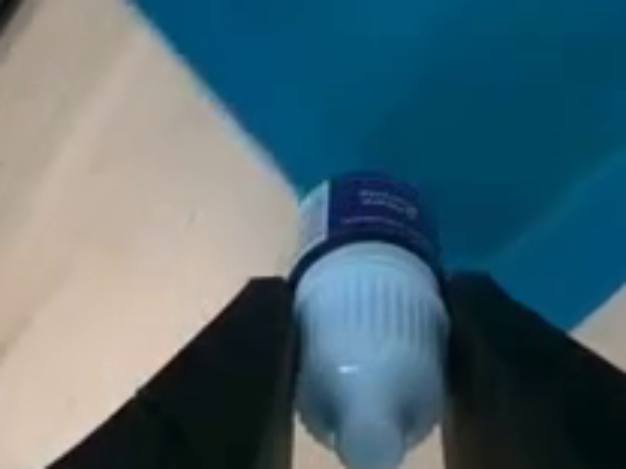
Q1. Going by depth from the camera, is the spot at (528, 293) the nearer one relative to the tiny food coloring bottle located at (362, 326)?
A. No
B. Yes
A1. A

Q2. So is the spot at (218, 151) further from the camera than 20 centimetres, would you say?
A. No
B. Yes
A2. B

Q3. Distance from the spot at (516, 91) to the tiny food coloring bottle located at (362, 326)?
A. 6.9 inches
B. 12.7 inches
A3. A

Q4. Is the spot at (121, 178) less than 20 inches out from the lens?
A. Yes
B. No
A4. A

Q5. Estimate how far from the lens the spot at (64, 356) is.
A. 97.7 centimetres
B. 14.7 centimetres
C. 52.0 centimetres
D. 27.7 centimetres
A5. D

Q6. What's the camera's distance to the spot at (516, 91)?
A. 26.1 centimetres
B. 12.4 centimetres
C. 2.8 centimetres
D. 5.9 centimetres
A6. A

